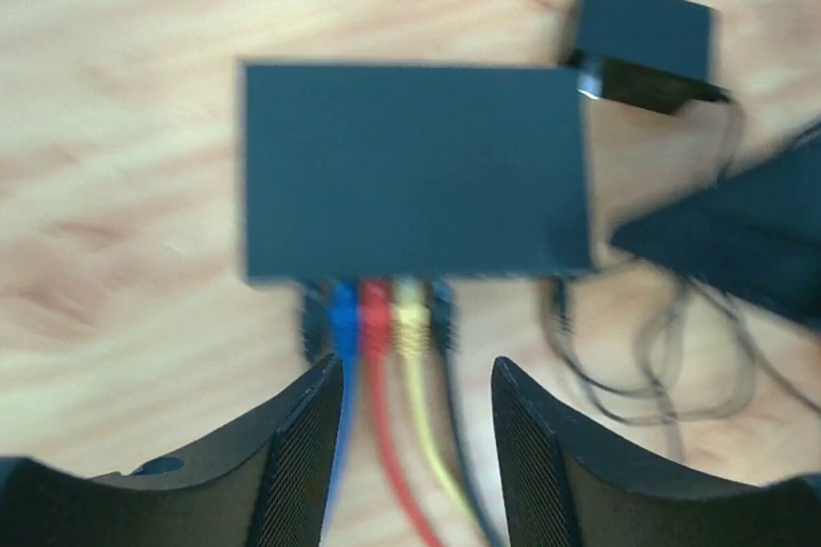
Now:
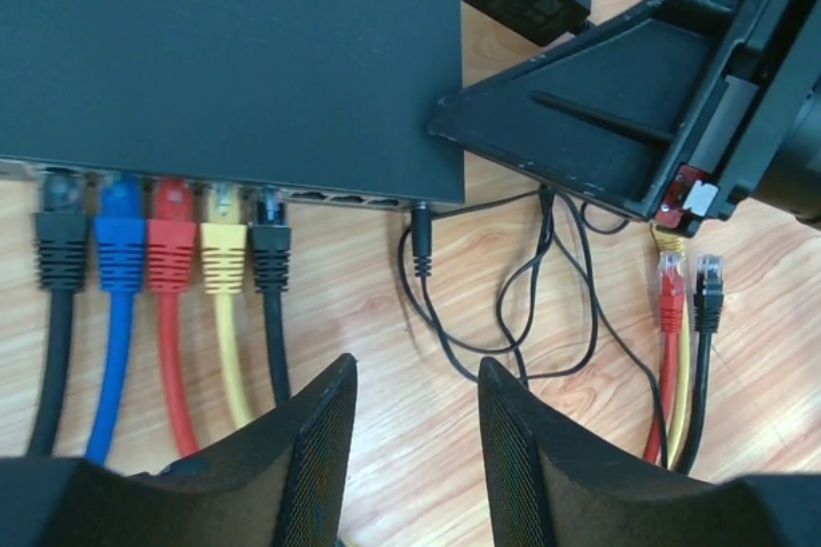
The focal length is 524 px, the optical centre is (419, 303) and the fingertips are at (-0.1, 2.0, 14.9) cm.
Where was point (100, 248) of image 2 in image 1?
[334, 329]
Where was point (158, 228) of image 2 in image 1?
[365, 312]
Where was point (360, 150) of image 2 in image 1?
[506, 241]
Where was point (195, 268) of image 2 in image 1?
[390, 338]
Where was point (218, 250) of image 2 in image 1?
[404, 324]
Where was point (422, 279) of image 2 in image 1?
[563, 334]
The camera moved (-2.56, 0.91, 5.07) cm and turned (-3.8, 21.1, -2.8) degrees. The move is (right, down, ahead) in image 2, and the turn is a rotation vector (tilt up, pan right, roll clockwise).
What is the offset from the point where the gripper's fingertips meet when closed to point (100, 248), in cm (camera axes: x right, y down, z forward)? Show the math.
Match in image 1: (334, 329)
Lens distortion: small
Corrected for the turn = (334, 329) rotated by (3.8, -21.1, 2.8) degrees = (112, 285)
Disparity in y = 285 - 248 = 37 px
Pixels from centre = 285 - 303 = -18 px
Depth = (focal length · move down - pixels from centre · move ahead) / disparity = (524 · 0.91 - (-18) · 5.07) / 37 = (476.84 - (-91.26)) / 37 = 568.1 / 37 = 15.4 cm
Right of the camera = (x - centre x) · depth / focal length = (100 - 419) · 15.4 / 524 = -9.4 cm
Down from the camera = (y - centre y) · depth / focal length = (248 - 303) · 15.4 / 524 = -1.6 cm
Offset = (right, down, depth) - fingertips = (-9.4, -1.6, 15.4) - (-0.1, 2.0, 14.9) = (-9.3, -3.6, 0.5) cm
Between the fingers? no
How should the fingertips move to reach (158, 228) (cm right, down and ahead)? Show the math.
Match in image 1: (365, 312)
Lens distortion: small
Corrected for the turn = (365, 312) rotated by (3.8, -21.1, 2.8) degrees = (152, 268)
Disparity in y = 268 - 228 = 40 px
Pixels from centre = 268 - 303 = -35 px
Depth = (focal length · move down - pixels from centre · move ahead) / disparity = (524 · 0.91 - (-35) · 5.07) / 40 = (476.84 - (-177.45)) / 40 = 654.29 / 40 = 16.4 cm
Right of the camera = (x - centre x) · depth / focal length = (158 - 419) · 16.4 / 524 = -8.2 cm
Down from the camera = (y - centre y) · depth / focal length = (228 - 303) · 16.4 / 524 = -2.3 cm
Offset = (right, down, depth) - fingertips = (-8.2, -2.3, 16.4) - (-0.1, 2.0, 14.9) = (-8.1, -4.3, 1.5) cm
Between the fingers? no
